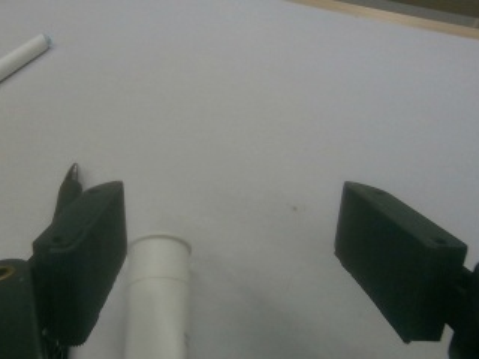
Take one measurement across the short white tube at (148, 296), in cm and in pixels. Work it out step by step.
Real size ≈ 2.1 cm
Edges: (128, 296), (187, 298)
Size in pixels = √((187 - 128)² + (298 - 296)²) = 59 px
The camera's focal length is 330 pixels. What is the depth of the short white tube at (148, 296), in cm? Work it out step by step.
Distance = focal length × real size / size in pixels = 330 × 2.1 / 59 = 11.7 cm
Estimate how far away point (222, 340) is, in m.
0.123
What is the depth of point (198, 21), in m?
0.314
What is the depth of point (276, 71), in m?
0.253
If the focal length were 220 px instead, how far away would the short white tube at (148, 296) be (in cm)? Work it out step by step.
Distance = focal length × real size / size in pixels = 220 × 2.1 / 59 = 7.8 cm
